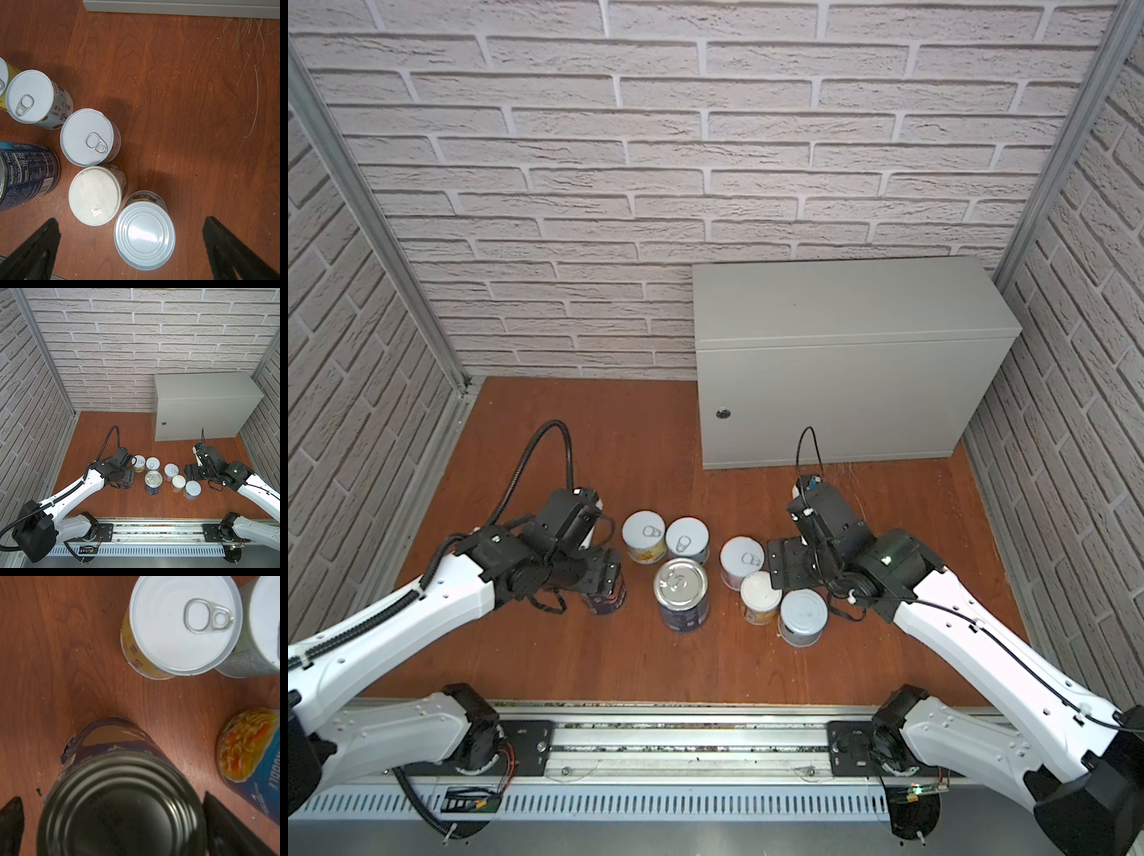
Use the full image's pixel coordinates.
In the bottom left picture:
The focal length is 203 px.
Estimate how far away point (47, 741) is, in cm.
18.8
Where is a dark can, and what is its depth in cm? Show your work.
Pixel: (122, 817)
Edges: (50, 789), (193, 789)
Span in pixels = 193 - 50 = 143 px
True span ≈ 5.7 cm
Distance from the camera = focal length * true span / span in pixels = 203 * 5.7 / 143 = 8.1 cm
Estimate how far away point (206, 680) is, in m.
0.196
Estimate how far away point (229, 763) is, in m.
0.174
